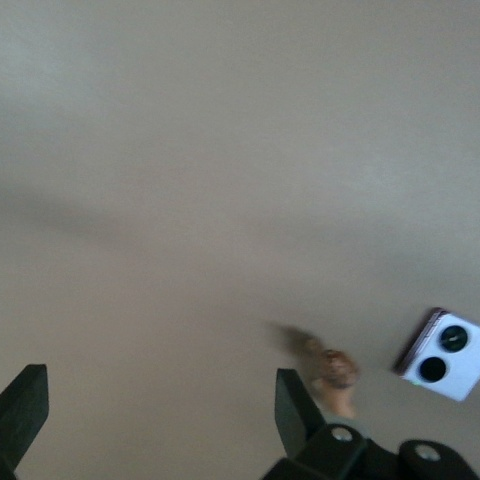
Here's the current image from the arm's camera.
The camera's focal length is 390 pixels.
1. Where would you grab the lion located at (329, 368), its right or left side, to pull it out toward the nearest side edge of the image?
right
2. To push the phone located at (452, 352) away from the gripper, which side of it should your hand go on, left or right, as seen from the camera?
left
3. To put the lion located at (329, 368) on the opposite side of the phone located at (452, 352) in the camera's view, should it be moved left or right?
right
